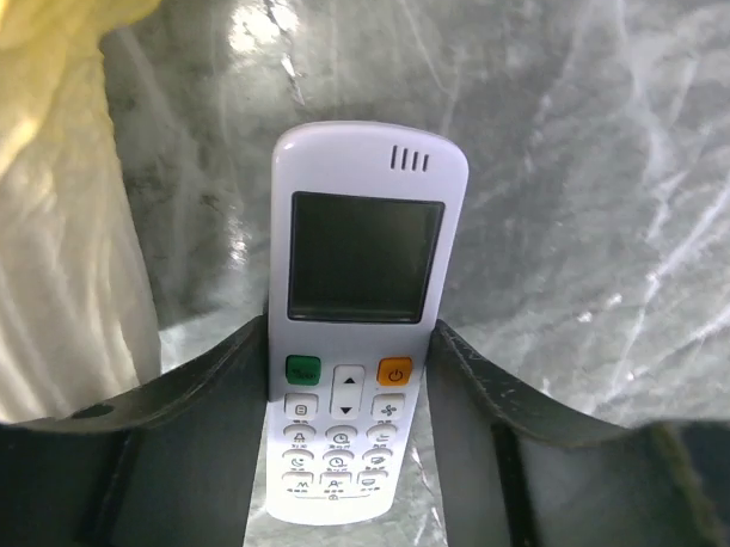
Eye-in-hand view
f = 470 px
Depth-wise, how much farther is point (478, 349) than point (347, 229), in centimetres? Spell it out.
Answer:
four centimetres
I'm wondering how far point (345, 373) is from point (478, 349). Give it in centimetres. Spell it out.
Answer:
five centimetres
How far is point (296, 477) located from point (347, 229), in centimetres? Spell it out.
Answer:
nine centimetres
What's the distance to point (492, 339) from the camera position, in centimetres? Spell it out.
Answer:
sixteen centimetres
Report the depth value at point (296, 477). Give it in centimetres. Spell it out.
Answer:
sixteen centimetres
From the camera's point of view, which is nearer: point (723, 335) or point (345, 373)?
Answer:
point (345, 373)
If I'm looking through this camera, how far away is point (159, 309), in centimetres? Spell it out.
Answer:
fifteen centimetres
Please compute the straight-line distance between point (492, 339) and point (723, 335). Give it in centimetres. Spell it out.
Answer:
eight centimetres
